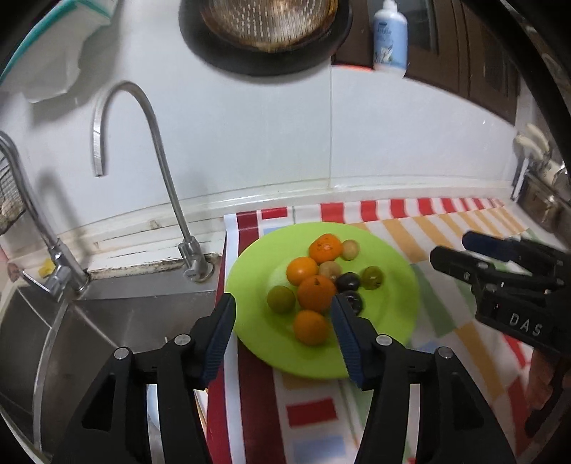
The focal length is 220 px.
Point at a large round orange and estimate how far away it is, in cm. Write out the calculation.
Position in the image: (328, 247)
Edges: (317, 238), (334, 259)
Size in the image = sqrt((334 - 317)^2 + (259 - 238)^2) = 27 px
Actual size: about 3.3 cm
Depth = focal length * actual size / size in the image = 220 * 3.3 / 27 = 26.9 cm
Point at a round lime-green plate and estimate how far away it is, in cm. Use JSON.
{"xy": [266, 332], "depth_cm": 19.8}
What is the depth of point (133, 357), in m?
0.062
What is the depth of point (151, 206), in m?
0.325
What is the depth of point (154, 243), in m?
0.340
